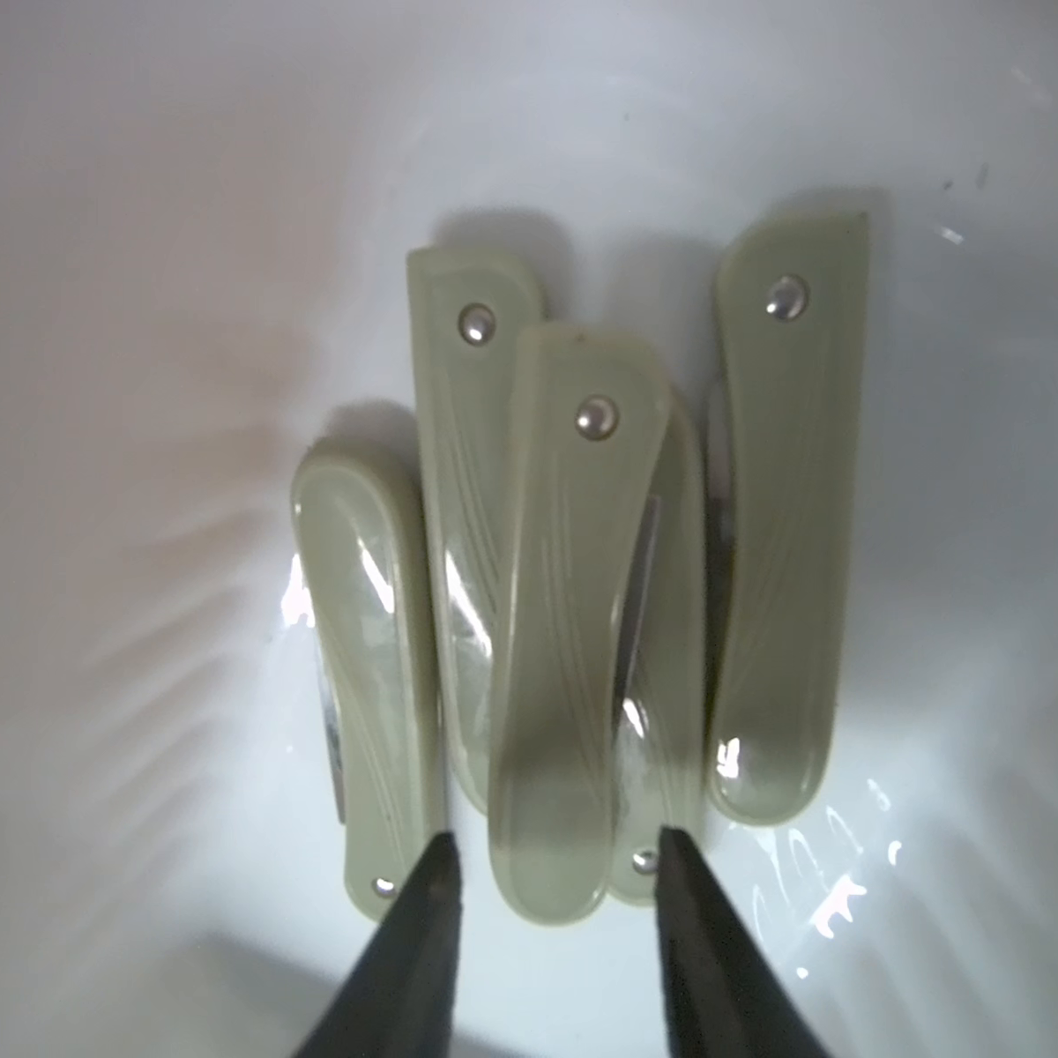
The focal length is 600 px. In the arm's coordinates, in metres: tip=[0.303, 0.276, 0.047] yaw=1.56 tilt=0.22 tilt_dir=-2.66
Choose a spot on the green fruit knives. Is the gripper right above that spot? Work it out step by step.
Green fruit knives: at (579, 596)
Spot straight below the gripper: (573, 811)
Error right in the image ~ 0.001 m
Error up in the image ~ 0.039 m
Image right, in the arm's axes = (cos(yaw), sin(yaw)) = (cos(1.56), sin(1.56)) = (0.011, 1.000)
Image up, in the arm's axes = (-sin(yaw), cos(yaw)) = (-1.000, 0.011)
Move = error right * image right + error up * image up = 0.001 * (0.011, 1.000) + 0.039 * (-1.000, 0.011) = (-0.039, 0.001) m
Goal = tip + move = (0.303, 0.276) + (-0.039, 0.001) = (0.264, 0.277) m
Length of the move = sqrt((-0.039)**2 + 0.001**2) = 0.039 m
Lined up (within 0.02 m)? 0.039 >= 0.02, so no
